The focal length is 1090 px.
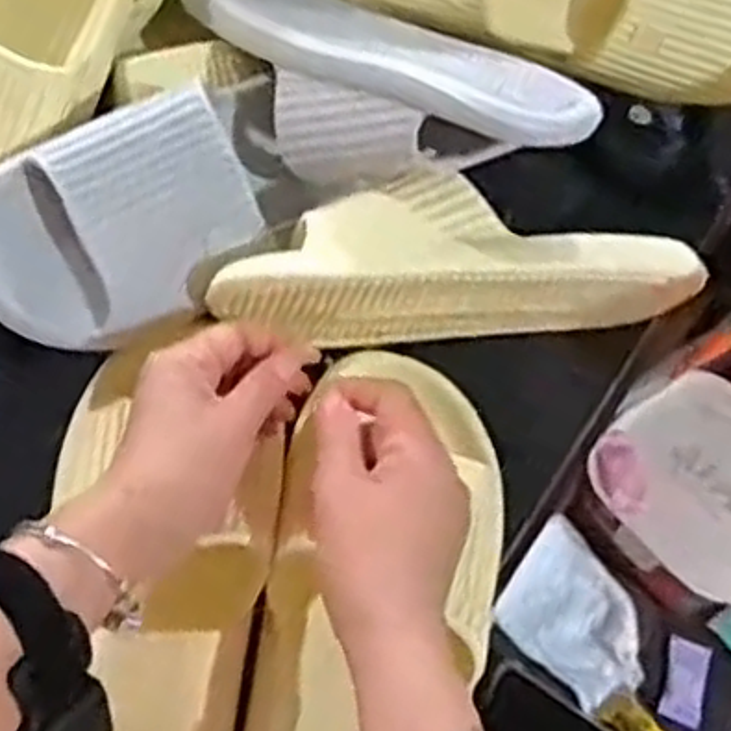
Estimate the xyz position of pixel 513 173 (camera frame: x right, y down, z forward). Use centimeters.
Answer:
(8.1, -11.0, 62.1)

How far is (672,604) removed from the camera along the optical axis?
68.6 cm

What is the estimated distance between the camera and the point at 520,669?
0.660 metres

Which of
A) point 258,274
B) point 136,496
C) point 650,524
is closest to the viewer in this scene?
point 136,496

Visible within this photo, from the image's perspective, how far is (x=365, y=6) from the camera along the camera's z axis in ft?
2.038

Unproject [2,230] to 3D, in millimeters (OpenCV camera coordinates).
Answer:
(-175, -65, 500)

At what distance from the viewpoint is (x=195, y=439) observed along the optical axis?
45.0 cm

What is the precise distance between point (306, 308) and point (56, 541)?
17.1cm

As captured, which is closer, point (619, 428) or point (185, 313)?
point (185, 313)

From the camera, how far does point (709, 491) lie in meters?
0.654

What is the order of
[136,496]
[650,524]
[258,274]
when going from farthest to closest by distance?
[650,524] → [258,274] → [136,496]

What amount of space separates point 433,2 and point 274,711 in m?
0.371

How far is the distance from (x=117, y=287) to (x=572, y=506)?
0.325 metres

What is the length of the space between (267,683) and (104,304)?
0.190 metres

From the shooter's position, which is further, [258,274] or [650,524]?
[650,524]

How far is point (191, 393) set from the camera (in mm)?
456

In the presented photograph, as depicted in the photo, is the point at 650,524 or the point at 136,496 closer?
the point at 136,496

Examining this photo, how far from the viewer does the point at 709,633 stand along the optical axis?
686 millimetres

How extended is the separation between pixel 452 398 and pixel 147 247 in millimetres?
178

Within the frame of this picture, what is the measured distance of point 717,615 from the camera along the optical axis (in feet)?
2.274

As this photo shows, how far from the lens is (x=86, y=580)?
414 mm

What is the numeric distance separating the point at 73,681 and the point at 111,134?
9.65 inches

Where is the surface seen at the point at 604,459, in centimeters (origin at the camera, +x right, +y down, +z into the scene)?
(13.0, 4.9, 64.8)
